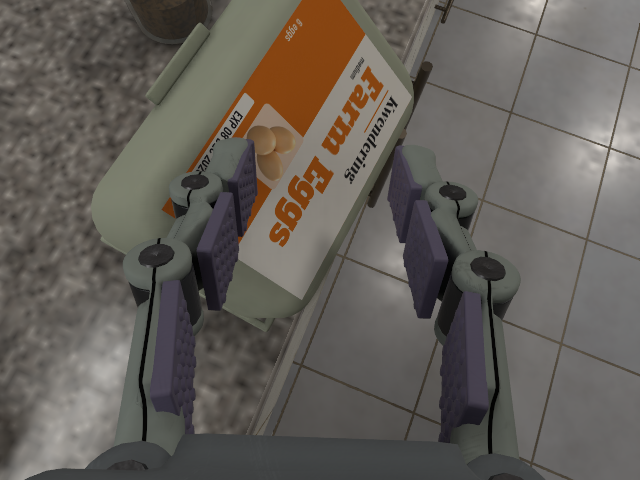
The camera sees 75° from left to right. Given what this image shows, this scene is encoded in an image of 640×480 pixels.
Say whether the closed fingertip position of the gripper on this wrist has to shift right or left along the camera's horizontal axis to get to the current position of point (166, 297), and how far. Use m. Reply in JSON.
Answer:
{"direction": "left", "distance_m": 0.033}

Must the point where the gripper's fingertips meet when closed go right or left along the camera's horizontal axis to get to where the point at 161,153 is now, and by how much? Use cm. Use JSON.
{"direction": "left", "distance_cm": 5.7}

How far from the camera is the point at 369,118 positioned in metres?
0.196

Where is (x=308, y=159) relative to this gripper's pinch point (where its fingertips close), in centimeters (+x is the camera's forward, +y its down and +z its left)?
(3.9, -2.0, 0.6)

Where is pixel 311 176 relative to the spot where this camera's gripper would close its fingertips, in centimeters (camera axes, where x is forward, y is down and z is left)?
(4.1, -1.3, 0.5)

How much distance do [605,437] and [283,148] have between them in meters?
1.227

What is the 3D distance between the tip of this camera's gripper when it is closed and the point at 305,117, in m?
0.051

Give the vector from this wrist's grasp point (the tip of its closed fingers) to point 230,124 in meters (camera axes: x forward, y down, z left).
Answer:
(0.016, -0.028, 0.034)

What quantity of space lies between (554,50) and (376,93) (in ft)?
4.644

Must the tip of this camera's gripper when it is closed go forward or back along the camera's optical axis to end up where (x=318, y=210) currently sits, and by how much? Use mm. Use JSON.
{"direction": "forward", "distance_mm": 45}

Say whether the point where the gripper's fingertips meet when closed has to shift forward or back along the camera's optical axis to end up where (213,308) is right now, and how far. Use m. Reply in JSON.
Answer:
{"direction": "back", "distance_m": 0.027}

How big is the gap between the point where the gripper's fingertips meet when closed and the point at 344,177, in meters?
0.055

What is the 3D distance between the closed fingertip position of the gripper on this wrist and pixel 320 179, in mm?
45

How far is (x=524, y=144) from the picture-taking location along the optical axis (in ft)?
4.010

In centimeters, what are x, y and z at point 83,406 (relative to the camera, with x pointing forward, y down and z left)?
(23.9, 9.5, 13.5)

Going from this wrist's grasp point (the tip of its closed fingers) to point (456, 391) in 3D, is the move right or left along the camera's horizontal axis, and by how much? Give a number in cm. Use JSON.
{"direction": "right", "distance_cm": 2.5}

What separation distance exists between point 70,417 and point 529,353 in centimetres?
109.0

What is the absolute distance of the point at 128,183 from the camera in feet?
0.487

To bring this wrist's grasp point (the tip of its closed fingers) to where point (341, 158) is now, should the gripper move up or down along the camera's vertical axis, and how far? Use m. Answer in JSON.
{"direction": "up", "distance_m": 0.022}

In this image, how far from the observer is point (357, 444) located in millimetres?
56
